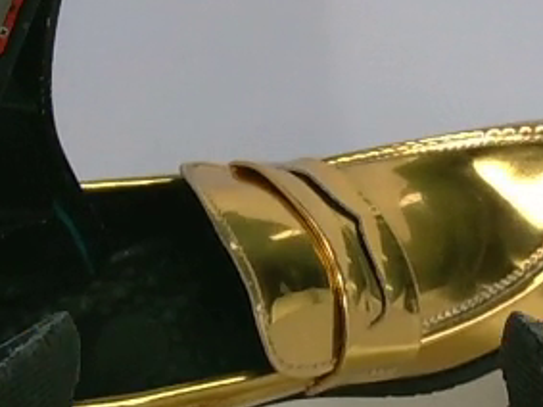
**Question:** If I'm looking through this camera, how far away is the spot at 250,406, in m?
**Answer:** 0.202 meters

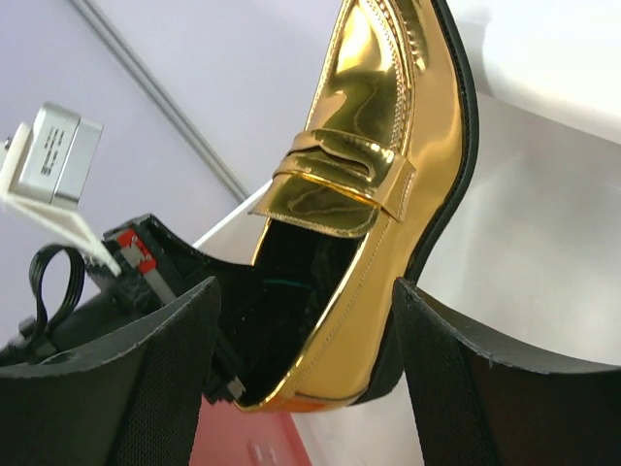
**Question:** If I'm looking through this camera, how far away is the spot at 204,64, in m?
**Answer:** 0.747 meters

